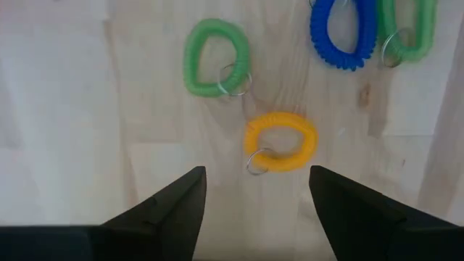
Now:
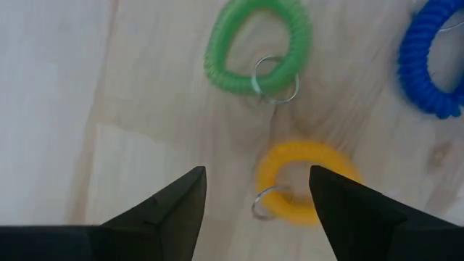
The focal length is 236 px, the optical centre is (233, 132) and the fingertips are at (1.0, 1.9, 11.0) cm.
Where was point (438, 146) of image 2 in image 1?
[362, 89]
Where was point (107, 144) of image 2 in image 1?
[137, 155]
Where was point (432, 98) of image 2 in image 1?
[341, 60]
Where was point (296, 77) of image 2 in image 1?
[248, 74]
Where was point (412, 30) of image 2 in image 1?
[312, 17]
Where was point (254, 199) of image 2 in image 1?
[246, 162]
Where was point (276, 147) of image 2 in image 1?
[250, 123]
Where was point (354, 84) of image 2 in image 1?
[289, 64]
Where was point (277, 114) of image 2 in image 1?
[245, 101]
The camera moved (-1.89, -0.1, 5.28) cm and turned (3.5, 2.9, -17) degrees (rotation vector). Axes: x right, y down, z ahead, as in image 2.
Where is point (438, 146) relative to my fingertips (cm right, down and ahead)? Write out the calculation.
In image 1: (362, 89)
Lens distortion: small
Corrected for the turn = (362, 89) rotated by (-3.5, -2.9, 17) degrees = (351, 141)
Parallax in x = 351 - 438 = -87 px
Pixels from centre = 351 - 233 = 118 px
Depth = (focal length * move right - pixels from centre * move ahead) / parallax = (236 * (-1.89) - 118 * 5.28) / (-87) = (-446.04 - 623.04) / (-87) = -1069.08 / (-87) = 12.3 cm
Right of the camera ~ 10.9 cm
Down from the camera ~ 0.7 cm
From the fingertips = (right, down, depth) - fingertips = (10.9, 0.7, 12.3) - (1.0, 1.9, 11.0) = (9.9, -1.2, 1.3) cm
Between the fingers? no
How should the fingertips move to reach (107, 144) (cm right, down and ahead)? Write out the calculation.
In image 1: (137, 155)
Lens distortion: small
Corrected for the turn = (137, 155) rotated by (-3.5, -2.9, 17) degrees = (118, 138)
Parallax in x = 118 - 107 = 11 px
Pixels from centre = 118 - 233 = -115 px
Depth = (focal length * move right - pixels from centre * move ahead) / parallax = (236 * (-1.89) - (-115) * 5.28) / 11 = (-446.04 - (-607.2)) / 11 = 161.16 / 11 = 14.7 cm
Right of the camera = (x - centre x) * depth / focal length = (107 - 233) * 14.7 / 236 = -7.8 cm
Down from the camera = (y - centre y) * depth / focal length = (144 - 132) * 14.7 / 236 = 0.7 cm
From the fingertips = (right, down, depth) - fingertips = (-7.8, 0.7, 14.7) - (1.0, 1.9, 11.0) = (-8.8, -1.2, 3.7) cm
Between the fingers? no
